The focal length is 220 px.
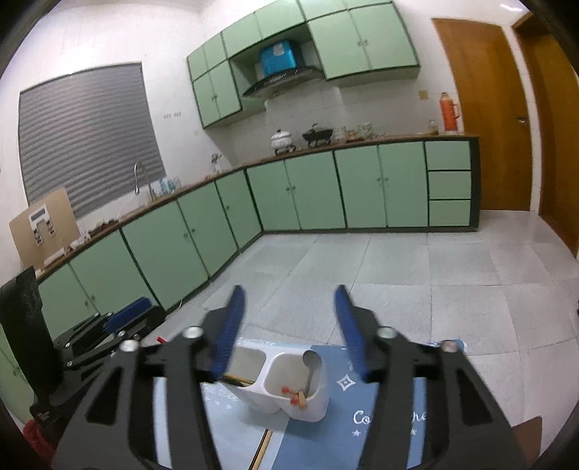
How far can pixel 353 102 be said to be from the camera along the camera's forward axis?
181.6 centimetres

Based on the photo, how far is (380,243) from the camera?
165.4 cm

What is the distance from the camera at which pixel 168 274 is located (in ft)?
4.653

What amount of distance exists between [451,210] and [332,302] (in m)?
1.193

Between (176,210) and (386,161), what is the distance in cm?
160.2

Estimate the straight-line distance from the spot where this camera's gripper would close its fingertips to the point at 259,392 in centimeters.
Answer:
19.0

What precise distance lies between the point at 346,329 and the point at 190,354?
0.238ft

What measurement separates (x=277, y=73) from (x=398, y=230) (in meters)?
1.728

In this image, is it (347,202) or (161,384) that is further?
(347,202)

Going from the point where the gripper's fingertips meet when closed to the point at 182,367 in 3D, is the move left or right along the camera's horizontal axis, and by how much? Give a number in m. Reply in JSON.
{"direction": "left", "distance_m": 0.040}

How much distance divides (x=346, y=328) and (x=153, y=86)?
2658 mm

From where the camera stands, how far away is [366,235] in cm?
183.3

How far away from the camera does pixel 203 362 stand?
0.236ft

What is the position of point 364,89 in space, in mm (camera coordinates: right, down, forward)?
(720, -1417, 1699)

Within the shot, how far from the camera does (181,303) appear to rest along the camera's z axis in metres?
1.521

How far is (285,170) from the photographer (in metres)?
1.943

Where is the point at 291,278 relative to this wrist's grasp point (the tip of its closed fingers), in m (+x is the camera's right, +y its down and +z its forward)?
(0.008, 0.260, 1.425)

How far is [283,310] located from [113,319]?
118.2cm

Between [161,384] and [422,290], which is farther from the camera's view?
[422,290]

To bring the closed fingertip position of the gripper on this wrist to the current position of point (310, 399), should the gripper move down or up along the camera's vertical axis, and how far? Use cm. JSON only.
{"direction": "down", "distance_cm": 15.4}

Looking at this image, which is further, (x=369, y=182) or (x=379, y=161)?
(x=369, y=182)

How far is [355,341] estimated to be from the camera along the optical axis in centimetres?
8.7

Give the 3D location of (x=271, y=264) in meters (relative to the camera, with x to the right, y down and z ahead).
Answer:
(-0.152, 0.224, 1.800)

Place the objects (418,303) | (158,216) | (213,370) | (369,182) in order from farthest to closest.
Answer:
(369,182) → (158,216) → (418,303) → (213,370)

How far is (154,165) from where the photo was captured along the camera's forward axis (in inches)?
70.18

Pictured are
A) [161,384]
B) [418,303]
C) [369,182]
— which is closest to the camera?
[161,384]

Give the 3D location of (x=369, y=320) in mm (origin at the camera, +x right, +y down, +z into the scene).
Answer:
(38, 40, 95)
